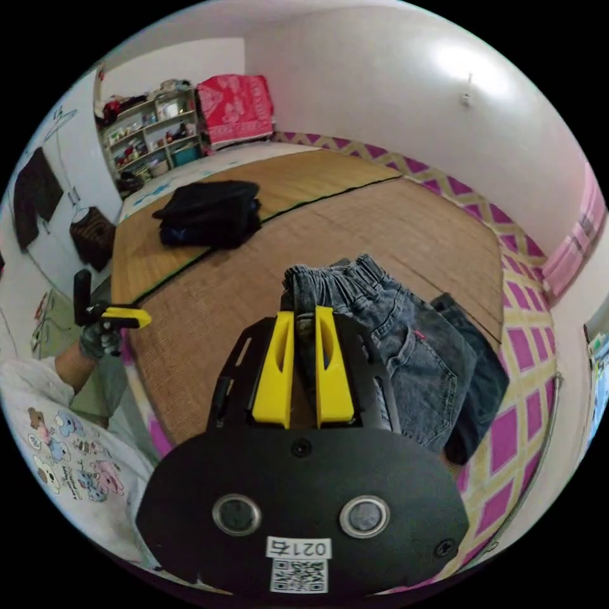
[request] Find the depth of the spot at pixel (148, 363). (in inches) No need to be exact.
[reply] 12 in
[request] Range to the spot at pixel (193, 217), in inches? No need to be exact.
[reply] 18 in
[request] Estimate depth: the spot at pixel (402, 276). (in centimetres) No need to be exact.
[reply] 47 cm
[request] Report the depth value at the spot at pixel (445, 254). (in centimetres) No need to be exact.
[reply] 56 cm
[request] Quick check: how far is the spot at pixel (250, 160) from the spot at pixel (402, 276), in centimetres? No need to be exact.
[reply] 151 cm
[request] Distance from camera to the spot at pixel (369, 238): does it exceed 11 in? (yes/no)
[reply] yes
